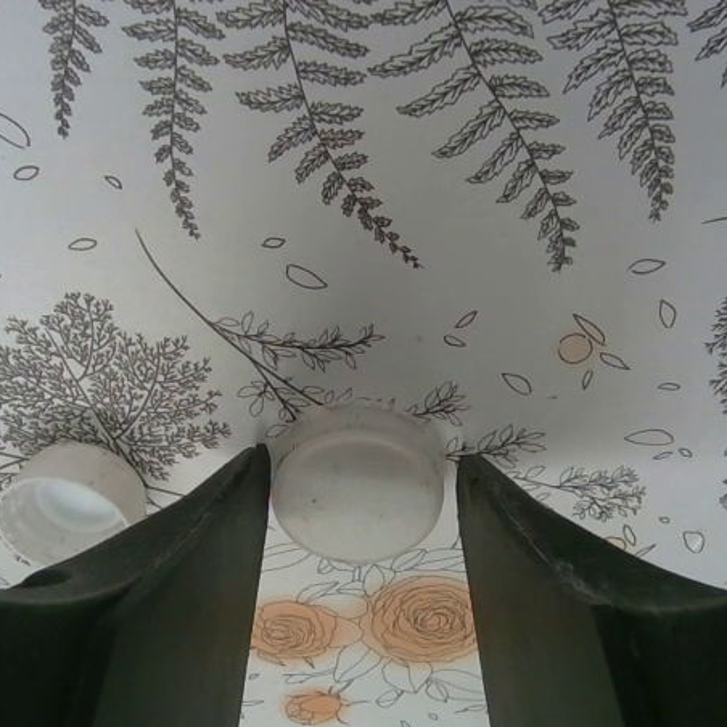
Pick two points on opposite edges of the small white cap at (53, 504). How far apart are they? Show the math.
True span: about 3.2 cm
Endpoints: (2, 530), (130, 466)
Span in pixels = sqrt((130 - 2)^2 + (530 - 466)^2) = 143 px
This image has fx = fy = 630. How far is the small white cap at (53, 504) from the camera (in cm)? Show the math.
Distance = focal length * true span / span in pixels = 630 * 3.2 / 143 = 14.1 cm
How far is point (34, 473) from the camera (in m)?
0.138
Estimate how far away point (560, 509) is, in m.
0.158
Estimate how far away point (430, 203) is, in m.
0.119
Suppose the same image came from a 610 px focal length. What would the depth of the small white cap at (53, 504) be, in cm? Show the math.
Distance = focal length * true span / span in pixels = 610 * 3.2 / 143 = 13.7 cm
